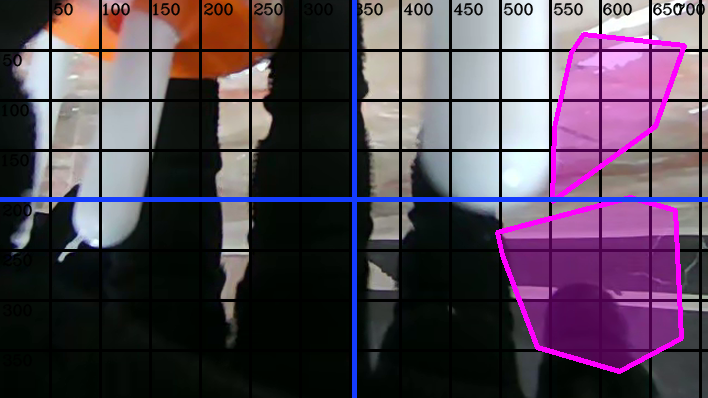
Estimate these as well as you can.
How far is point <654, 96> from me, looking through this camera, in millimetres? 294 mm.
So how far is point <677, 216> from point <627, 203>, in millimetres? 58 mm.
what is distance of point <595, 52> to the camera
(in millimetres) 249 mm.
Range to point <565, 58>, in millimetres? 255 mm.
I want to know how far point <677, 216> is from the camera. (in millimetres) 529 mm.
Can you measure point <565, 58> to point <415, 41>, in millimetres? 65 mm.
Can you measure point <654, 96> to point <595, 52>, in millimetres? 62 mm.
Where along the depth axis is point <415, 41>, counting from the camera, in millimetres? 239 mm.
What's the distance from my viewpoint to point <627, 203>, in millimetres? 501 mm.
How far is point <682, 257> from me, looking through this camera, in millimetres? 539 mm.
